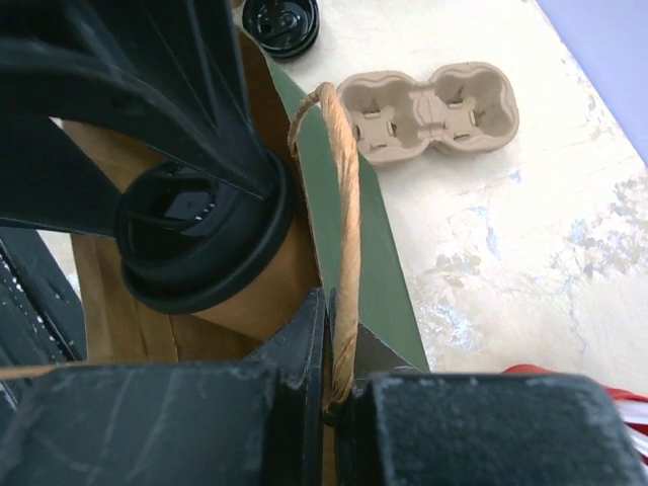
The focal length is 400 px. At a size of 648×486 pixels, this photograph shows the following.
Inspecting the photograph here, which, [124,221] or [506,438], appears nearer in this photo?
[506,438]

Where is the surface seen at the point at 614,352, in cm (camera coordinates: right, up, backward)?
(36.4, -13.4, -50.8)

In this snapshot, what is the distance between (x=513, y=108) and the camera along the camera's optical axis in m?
0.458

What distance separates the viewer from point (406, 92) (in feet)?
1.493

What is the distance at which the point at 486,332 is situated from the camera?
0.488 metres

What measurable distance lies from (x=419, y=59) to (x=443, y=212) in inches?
8.02

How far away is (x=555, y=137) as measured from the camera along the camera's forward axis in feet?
1.743

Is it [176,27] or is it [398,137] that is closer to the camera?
[176,27]

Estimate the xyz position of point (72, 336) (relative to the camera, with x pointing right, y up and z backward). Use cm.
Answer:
(-27.9, -9.4, -42.4)

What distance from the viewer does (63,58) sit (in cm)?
6.9

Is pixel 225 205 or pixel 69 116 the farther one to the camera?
pixel 225 205

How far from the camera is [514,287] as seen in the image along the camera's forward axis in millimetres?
499

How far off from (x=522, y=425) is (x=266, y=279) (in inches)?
5.70

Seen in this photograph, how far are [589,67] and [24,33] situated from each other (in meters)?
0.656

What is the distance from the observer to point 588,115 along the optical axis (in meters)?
0.542

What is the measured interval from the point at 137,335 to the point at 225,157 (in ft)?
0.426

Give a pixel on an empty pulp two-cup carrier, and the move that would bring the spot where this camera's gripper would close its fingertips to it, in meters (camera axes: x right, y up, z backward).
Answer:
[429,110], offset (0.111, 0.173, -0.294)

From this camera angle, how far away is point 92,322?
0.188 m

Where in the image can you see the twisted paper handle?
(348,203)
